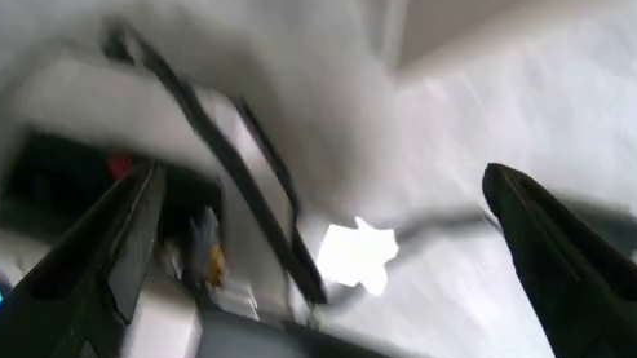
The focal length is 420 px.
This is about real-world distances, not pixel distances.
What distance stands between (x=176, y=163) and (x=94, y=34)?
1.224 feet

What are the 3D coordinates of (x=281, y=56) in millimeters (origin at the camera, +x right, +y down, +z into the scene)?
(-63, -204, 706)

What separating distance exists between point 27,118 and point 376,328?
2.086 ft

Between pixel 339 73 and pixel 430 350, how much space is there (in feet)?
1.708

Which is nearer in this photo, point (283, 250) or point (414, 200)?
point (283, 250)

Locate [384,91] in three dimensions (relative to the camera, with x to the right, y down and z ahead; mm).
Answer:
(108, -145, 710)

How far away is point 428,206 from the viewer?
2.418 feet

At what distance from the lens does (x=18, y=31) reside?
0.714 metres

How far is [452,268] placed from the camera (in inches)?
29.53

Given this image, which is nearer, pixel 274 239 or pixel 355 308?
pixel 274 239

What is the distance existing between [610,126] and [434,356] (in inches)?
19.12

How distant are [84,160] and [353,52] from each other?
1.429 feet

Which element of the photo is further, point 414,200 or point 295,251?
point 414,200

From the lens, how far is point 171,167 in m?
0.504

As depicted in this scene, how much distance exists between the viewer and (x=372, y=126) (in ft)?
2.362

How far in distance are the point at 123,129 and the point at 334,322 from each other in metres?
0.490

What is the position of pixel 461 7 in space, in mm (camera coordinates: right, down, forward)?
(226, -272, 687)

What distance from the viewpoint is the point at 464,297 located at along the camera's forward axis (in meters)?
0.760

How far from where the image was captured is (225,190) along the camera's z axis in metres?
0.505

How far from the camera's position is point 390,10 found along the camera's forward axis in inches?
27.15

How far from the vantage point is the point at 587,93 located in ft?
2.290
